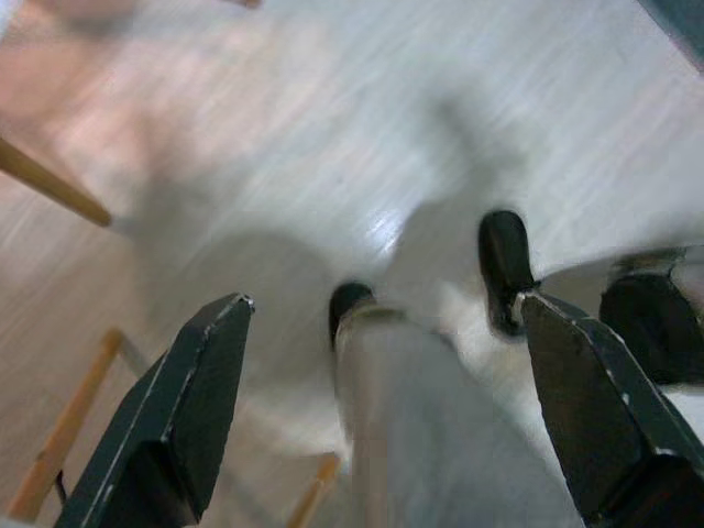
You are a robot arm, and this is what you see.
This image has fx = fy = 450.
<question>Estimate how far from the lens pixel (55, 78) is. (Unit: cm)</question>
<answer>Around 56.6 cm.</answer>
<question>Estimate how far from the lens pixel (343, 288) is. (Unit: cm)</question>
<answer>Around 59.2 cm.</answer>
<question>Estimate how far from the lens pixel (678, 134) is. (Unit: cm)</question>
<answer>Around 64.9 cm.</answer>
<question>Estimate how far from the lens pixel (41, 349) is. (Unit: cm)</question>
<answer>Around 57.7 cm.</answer>
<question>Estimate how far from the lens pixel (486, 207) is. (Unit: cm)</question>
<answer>Around 63.3 cm.</answer>
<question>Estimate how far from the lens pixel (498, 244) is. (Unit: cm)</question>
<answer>Around 57.0 cm.</answer>
